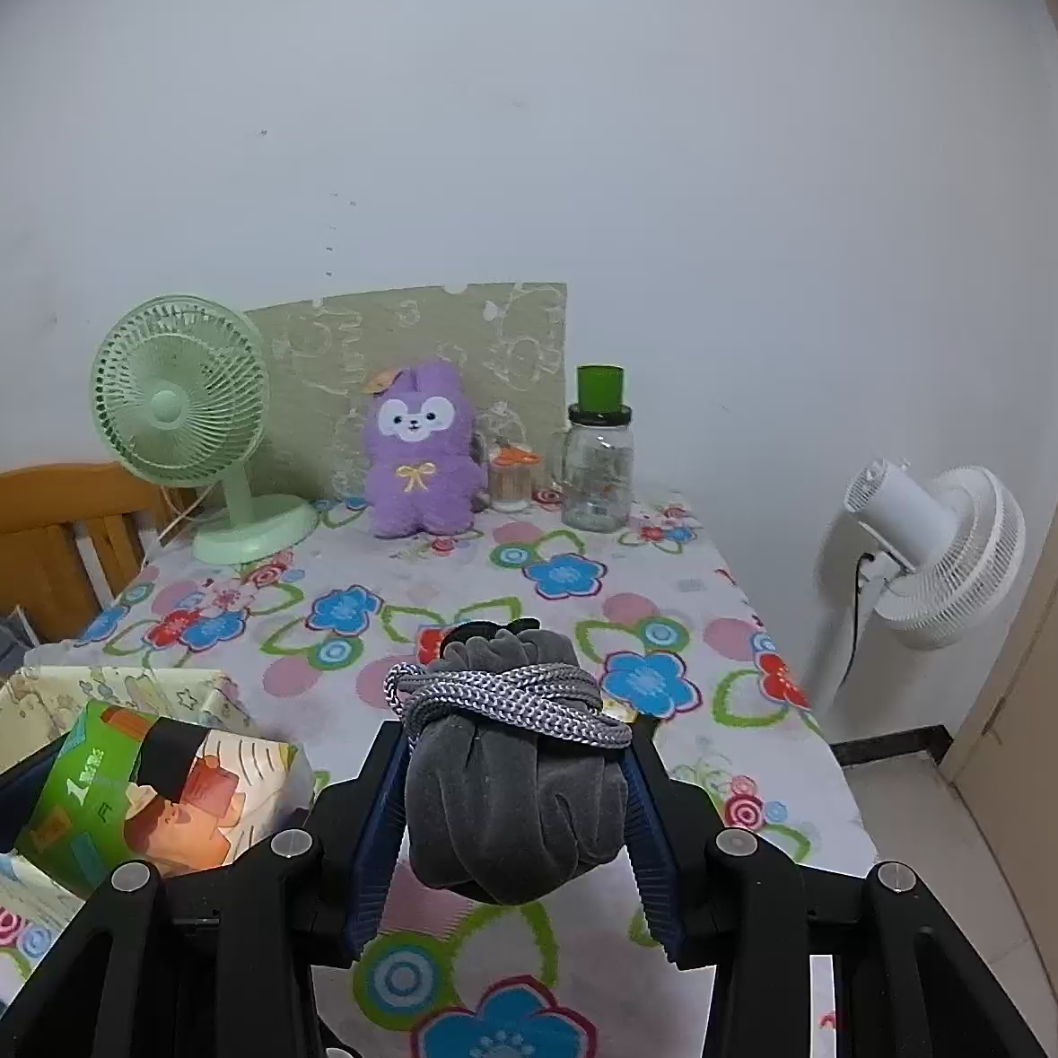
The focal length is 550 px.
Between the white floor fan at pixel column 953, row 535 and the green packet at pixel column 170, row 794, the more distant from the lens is the white floor fan.
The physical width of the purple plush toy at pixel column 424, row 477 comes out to 12 centimetres.
